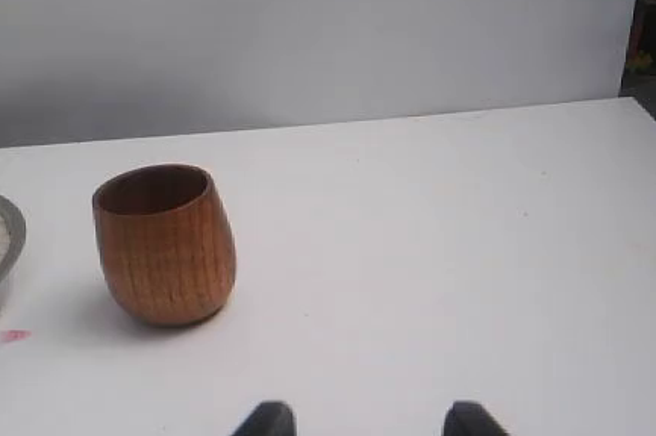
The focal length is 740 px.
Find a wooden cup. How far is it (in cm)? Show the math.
Pixel: (165, 244)
Endpoints: (150, 167), (182, 325)
Apparent span = √((182 - 150)² + (325 - 167)²) = 161 px
Physical span ≈ 9.5 cm
Depth = focal length × physical span / apparent span = 740 × 9.5 / 161 = 43.7 cm
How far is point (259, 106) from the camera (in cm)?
71.1
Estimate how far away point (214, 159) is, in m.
0.635
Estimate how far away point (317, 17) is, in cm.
66.1
